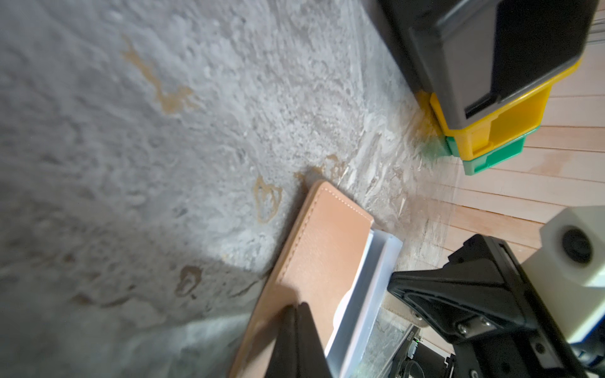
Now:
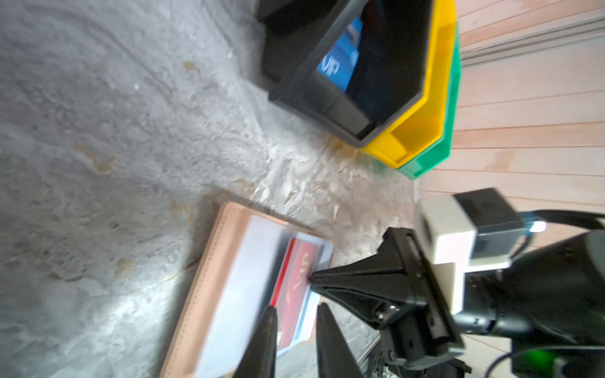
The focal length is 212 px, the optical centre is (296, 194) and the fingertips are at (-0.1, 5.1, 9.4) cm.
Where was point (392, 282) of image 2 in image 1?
[493, 297]
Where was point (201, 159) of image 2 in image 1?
[299, 117]
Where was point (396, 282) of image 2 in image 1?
[497, 297]
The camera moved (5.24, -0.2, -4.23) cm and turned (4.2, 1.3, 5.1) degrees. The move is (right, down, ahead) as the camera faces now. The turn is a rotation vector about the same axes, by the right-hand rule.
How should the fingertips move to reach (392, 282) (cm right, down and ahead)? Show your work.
Match in image 1: (493, 297)
Lens distortion: small
Without the rotation = (493, 297) rotated by (-4.2, -1.3, -5.1) degrees = (500, 296)
Parallax in x = 500 − 392 = 108 px
Pixels from centre = 500 − 296 = 204 px
Depth = (focal length × move right − pixels from centre × move ahead) ÷ parallax = (212 × 5.24 − 204 × (-4.23)) ÷ 108 = (1110.88 − (-862.92)) ÷ 108 = 1973.8 ÷ 108 = 18.3 cm
Right of the camera ≈ 8.3 cm
Down from the camera ≈ 7.0 cm
From the fingertips = (right, down, depth) − fingertips = (8.3, 7.0, 18.3) − (-0.1, 5.1, 9.4) = (8.4, 1.9, 8.9) cm
Between the fingers? no
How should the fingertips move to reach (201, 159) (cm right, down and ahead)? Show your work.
Match in image 1: (299, 117)
Lens distortion: small
Without the rotation = (299, 117) rotated by (-4.2, -1.3, -5.1) degrees = (288, 134)
Parallax in x = 288 − 201 = 87 px
Pixels from centre = 288 − 296 = -8 px
Depth = (focal length × move right − pixels from centre × move ahead) ÷ parallax = (212 × 5.24 − (-8) × (-4.23)) ÷ 87 = (1110.88 − 33.84) ÷ 87 = 1077.04 ÷ 87 = 12.4 cm
Right of the camera ≈ -5.5 cm
Down from the camera ≈ -1.9 cm
From the fingertips = (right, down, depth) − fingertips = (-5.5, -1.9, 12.4) − (-0.1, 5.1, 9.4) = (-5.4, -7.0, 3.0) cm
Between the fingers? no
